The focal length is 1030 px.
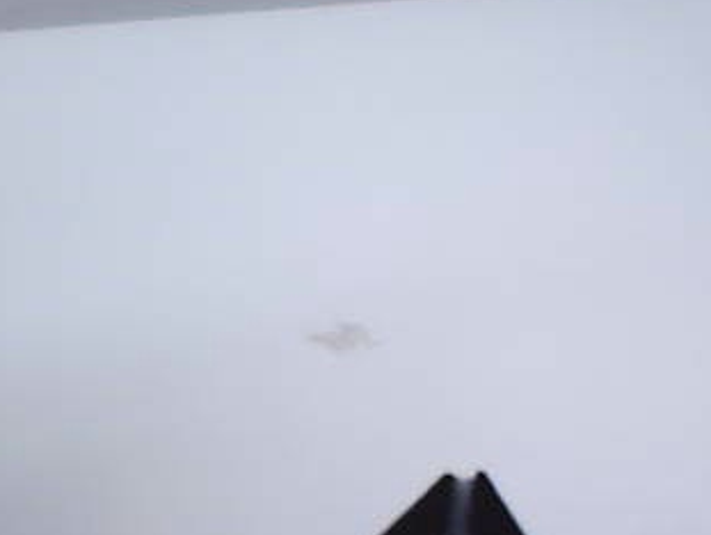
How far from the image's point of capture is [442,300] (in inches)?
13.70

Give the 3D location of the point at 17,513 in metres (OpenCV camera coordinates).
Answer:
(-0.100, 0.075, 0.330)

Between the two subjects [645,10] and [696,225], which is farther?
[645,10]

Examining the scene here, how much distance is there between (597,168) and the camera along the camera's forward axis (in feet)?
1.243

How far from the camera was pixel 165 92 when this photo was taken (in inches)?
19.00

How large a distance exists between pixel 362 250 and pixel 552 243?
6.7 centimetres

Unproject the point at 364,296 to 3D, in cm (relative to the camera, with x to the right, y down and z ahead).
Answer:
(0.3, 1.0, 35.6)

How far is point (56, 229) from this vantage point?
0.404 meters

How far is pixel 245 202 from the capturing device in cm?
40.1

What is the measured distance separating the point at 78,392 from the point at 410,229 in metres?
0.122

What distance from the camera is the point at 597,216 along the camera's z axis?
357 mm

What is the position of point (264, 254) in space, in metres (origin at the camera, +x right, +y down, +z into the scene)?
(-0.032, -0.004, 0.378)

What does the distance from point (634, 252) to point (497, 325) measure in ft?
0.175

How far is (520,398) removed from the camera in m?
0.317

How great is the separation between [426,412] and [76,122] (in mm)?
228

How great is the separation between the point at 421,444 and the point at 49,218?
0.585ft

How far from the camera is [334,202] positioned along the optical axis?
392mm

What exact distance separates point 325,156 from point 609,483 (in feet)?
0.597

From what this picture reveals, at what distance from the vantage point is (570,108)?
415mm

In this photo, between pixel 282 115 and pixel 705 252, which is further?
pixel 282 115

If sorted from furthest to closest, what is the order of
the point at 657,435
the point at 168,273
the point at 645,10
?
1. the point at 645,10
2. the point at 168,273
3. the point at 657,435

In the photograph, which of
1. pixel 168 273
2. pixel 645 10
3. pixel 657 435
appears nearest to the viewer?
pixel 657 435
